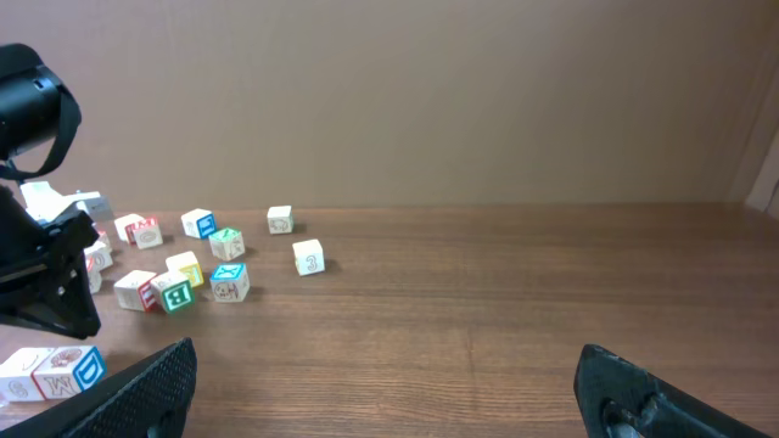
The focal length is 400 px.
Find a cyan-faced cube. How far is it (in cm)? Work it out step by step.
Position in the image: (231, 275)
Edges: (211, 282), (248, 282)
Size in pixels = 248 − 211 = 37 px
Actual size ≈ 3.8 cm
Distance = focal length × actual size ÷ size in pixels = 400 × 3.8 ÷ 37 = 41.1 cm
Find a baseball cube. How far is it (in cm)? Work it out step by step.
Position in the image: (309, 254)
Edges: (306, 240), (312, 273)
Size in pixels = √((312 − 306)² + (273 − 240)²) = 34 px
Actual size ≈ 3.9 cm
Distance = focal length × actual size ÷ size in pixels = 400 × 3.9 ÷ 34 = 45.9 cm
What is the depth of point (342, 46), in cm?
54.2
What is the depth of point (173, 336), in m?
0.37
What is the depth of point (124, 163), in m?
0.62
